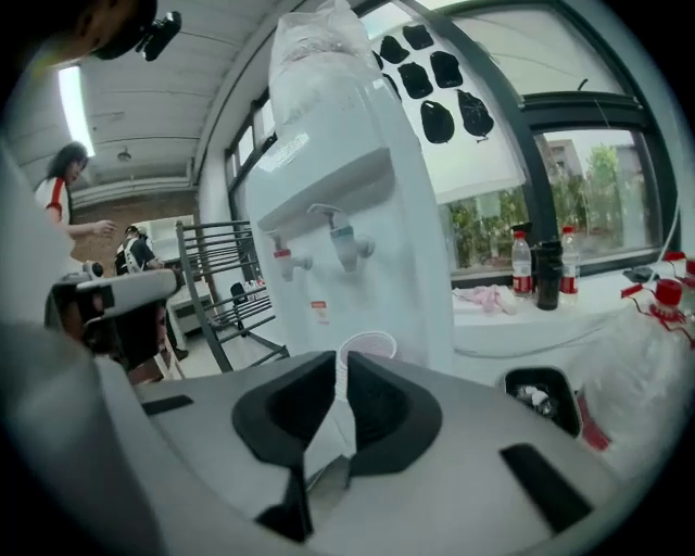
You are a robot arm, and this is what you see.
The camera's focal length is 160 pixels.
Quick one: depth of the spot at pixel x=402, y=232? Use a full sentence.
The camera is separated from the spot at pixel x=402, y=232 by 169 millimeters.
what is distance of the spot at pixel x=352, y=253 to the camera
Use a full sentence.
Along the camera's viewing axis, the spot at pixel x=352, y=253 is 166 millimeters out.
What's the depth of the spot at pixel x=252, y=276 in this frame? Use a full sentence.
The spot at pixel x=252, y=276 has a depth from the camera of 2015 millimeters.
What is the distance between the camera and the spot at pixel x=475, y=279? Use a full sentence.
The spot at pixel x=475, y=279 has a depth from the camera of 575 millimeters.
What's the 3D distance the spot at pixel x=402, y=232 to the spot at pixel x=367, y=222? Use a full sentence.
A straight line from the spot at pixel x=402, y=232 to the spot at pixel x=367, y=222 would be 45 millimeters long.
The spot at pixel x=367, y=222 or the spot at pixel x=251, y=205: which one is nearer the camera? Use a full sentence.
When the spot at pixel x=367, y=222 and the spot at pixel x=251, y=205 are compared by distance to the camera, the closer is the spot at pixel x=367, y=222.
